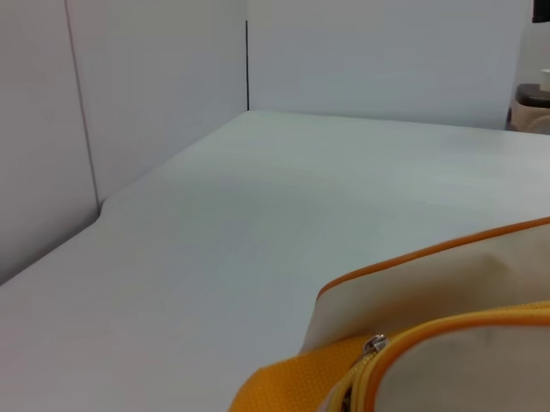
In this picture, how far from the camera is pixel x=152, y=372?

32.5 centimeters.

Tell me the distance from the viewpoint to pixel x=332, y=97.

84.4 centimeters.

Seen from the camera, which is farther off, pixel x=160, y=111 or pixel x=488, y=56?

Pixel x=488, y=56.

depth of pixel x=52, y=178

48.1 centimeters.

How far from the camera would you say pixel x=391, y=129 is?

77.7 centimeters.

